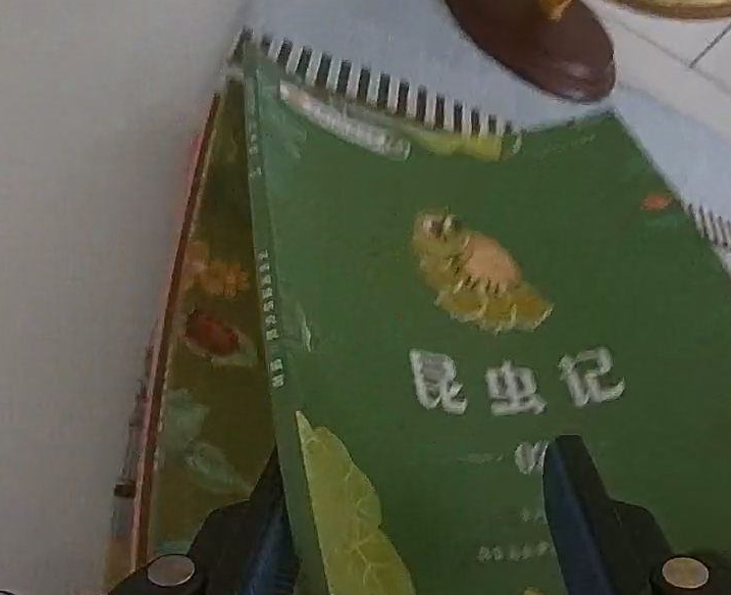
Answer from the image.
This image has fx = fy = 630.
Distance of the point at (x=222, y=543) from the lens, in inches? 3.4 in.
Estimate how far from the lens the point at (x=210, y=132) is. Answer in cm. 20.8 cm.
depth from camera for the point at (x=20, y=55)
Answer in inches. 8.9 in.
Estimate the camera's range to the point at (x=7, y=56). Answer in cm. 22.4 cm.
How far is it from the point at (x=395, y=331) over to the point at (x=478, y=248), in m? 0.047 m.
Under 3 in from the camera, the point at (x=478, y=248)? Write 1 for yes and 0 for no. 0
